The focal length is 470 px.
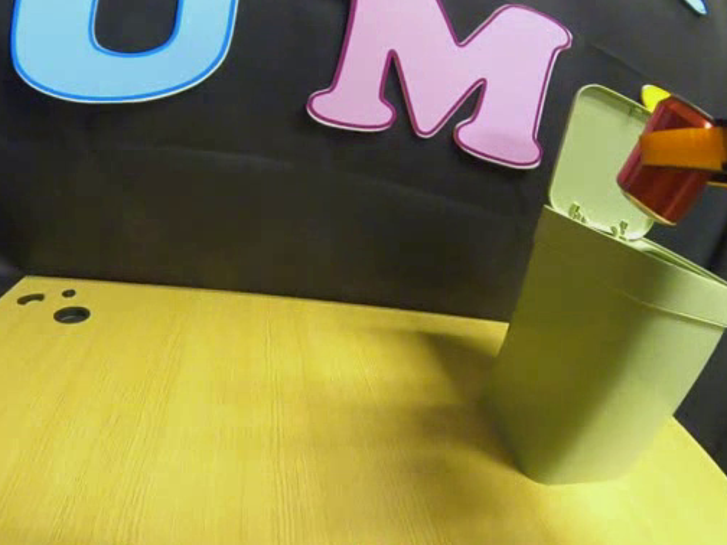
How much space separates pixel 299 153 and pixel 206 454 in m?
0.441

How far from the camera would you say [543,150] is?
661mm

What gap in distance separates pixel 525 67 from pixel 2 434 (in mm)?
839

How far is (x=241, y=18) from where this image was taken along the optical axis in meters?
0.501

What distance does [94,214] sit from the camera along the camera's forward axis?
0.563m

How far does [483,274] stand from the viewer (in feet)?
2.486

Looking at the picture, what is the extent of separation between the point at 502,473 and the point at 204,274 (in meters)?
0.508

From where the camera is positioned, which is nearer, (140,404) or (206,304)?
(140,404)

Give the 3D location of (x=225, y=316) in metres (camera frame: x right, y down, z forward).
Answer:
(-0.195, 0.069, 0.631)

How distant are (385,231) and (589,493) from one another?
19.10 inches

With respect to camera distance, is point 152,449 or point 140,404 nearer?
point 152,449

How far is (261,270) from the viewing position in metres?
0.674

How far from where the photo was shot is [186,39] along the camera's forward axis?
0.491m

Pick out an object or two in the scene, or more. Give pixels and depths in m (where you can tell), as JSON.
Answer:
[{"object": "pale green bin", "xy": [603, 361], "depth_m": 0.391}, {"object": "can", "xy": [668, 189]}, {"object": "wooden table", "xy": [209, 460], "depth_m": 0.364}]

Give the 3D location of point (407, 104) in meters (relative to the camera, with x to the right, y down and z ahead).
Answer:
(0.073, -0.263, 0.602)

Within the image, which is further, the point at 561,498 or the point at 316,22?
the point at 316,22

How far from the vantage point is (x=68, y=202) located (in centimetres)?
54.2

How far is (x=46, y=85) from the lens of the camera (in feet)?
1.485
